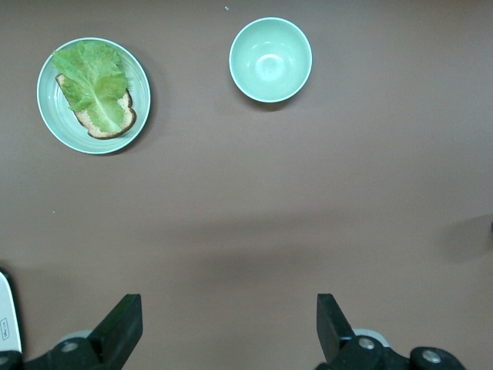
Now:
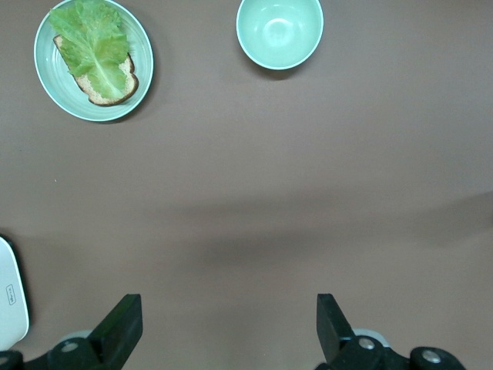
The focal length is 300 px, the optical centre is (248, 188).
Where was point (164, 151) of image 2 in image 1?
[161, 181]
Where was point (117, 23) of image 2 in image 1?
[116, 62]
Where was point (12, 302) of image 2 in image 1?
[6, 337]
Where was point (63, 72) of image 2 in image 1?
[64, 108]
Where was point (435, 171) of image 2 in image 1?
[427, 196]
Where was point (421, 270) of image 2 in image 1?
[420, 296]
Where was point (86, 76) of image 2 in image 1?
[86, 111]
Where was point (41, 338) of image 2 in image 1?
out of view
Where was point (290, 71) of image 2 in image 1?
[282, 103]
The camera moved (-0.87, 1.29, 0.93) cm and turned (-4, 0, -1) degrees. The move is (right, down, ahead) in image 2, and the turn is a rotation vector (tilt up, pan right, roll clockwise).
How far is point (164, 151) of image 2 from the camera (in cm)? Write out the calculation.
Same point in image 1: (161, 181)
Lens distortion: small
Corrected for the turn = (161, 181) rotated by (4, 0, 1) degrees = (161, 158)
Disparity in y = 158 - 151 = 7 px, too small to triangulate
Depth by eye ≈ 54.6 cm
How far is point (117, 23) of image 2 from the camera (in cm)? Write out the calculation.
Same point in image 1: (116, 62)
Lens distortion: small
Corrected for the turn = (116, 62) rotated by (4, 0, 1) degrees = (114, 34)
Disparity in y = 34 - 23 = 11 px
Pixels from centre = 34 - 188 = -154 px
Depth = (focal length × move down - pixels from centre × move ahead) / disparity = (300 × 1.29 - (-154) × 0.93) / 11 = (387 - (-143.22)) / 11 = 530.22 / 11 = 48.2 cm
